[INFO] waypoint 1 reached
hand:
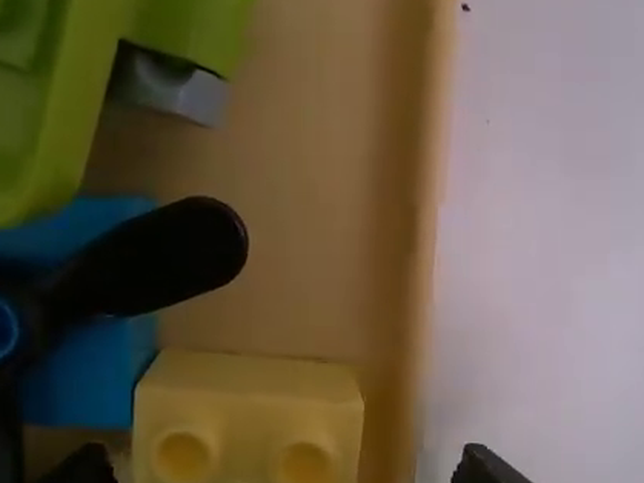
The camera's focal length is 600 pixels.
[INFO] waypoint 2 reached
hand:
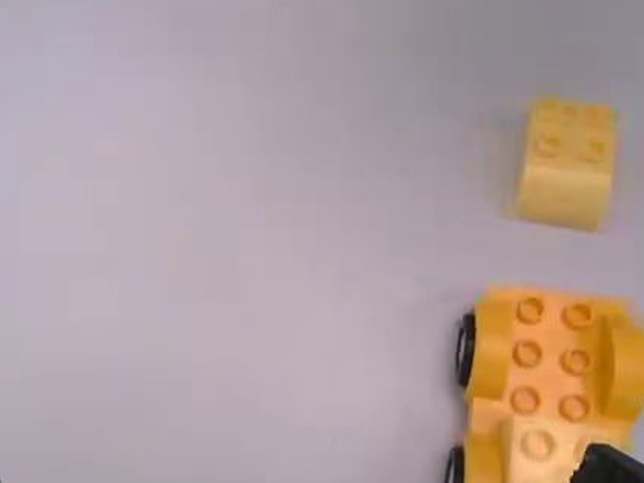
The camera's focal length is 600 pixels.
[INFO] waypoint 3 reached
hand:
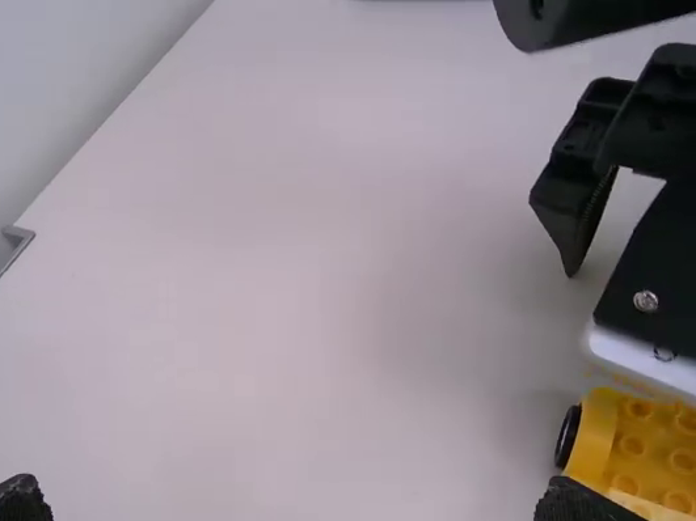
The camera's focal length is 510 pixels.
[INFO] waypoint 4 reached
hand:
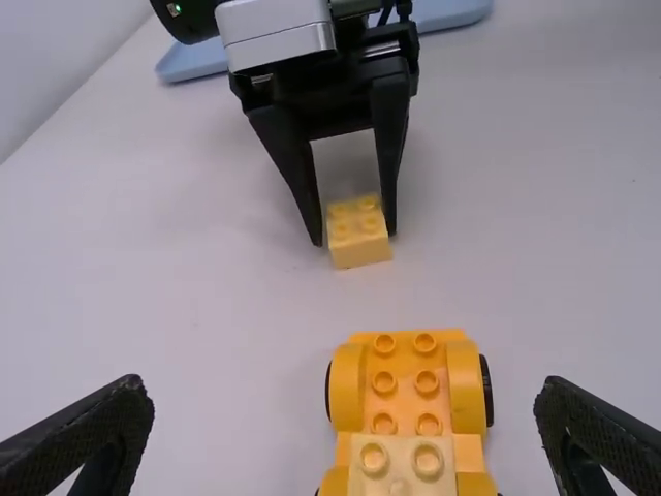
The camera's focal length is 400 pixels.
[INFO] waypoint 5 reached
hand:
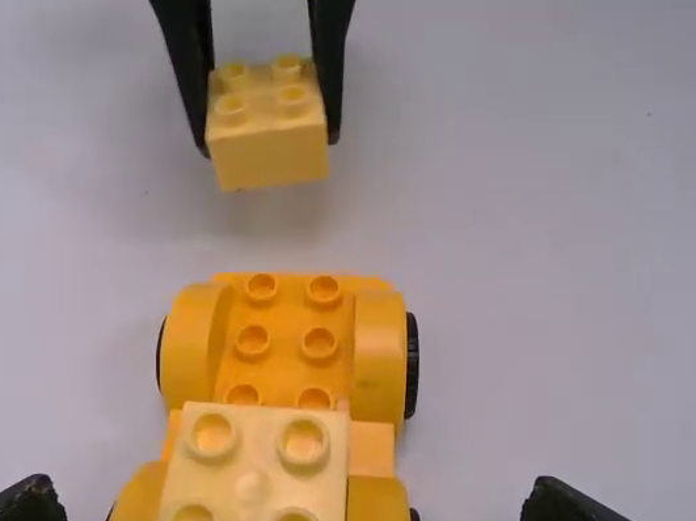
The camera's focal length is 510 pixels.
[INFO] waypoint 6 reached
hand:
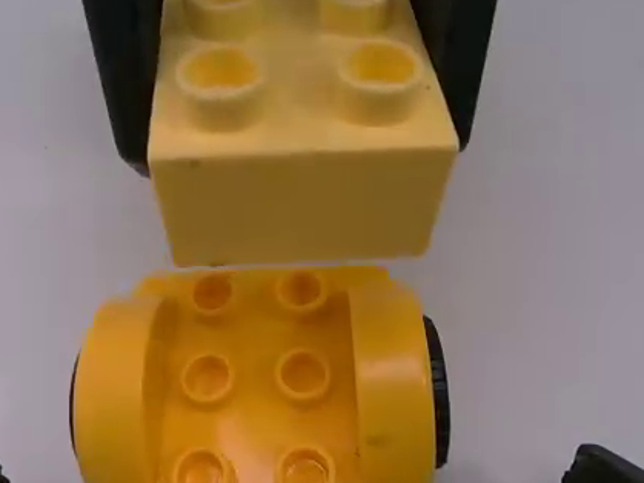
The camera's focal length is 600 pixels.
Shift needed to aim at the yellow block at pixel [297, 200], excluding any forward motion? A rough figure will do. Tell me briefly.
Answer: Shift it 0.00 meters right and 0.05 meters up.
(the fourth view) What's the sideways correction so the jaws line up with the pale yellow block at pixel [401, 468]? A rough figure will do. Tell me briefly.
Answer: Approximately 0.02 meters right.
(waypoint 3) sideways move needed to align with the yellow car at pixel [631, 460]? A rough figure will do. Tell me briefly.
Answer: Roughly 0.13 meters right for the yellow car at pixel [631, 460].
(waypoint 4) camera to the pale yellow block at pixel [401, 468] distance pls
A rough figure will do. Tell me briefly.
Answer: Approximately 0.12 meters.
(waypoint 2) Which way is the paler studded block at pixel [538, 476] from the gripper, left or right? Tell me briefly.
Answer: Should be right.
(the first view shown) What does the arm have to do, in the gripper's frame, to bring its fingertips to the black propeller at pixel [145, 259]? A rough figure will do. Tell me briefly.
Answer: Move the gripper 0.02 meters left, 0.04 meters up and 0.00 meters back.
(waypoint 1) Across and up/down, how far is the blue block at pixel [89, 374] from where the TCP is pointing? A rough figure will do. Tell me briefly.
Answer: Needs 0.03 meters left and 0.02 meters up to point at the blue block at pixel [89, 374].
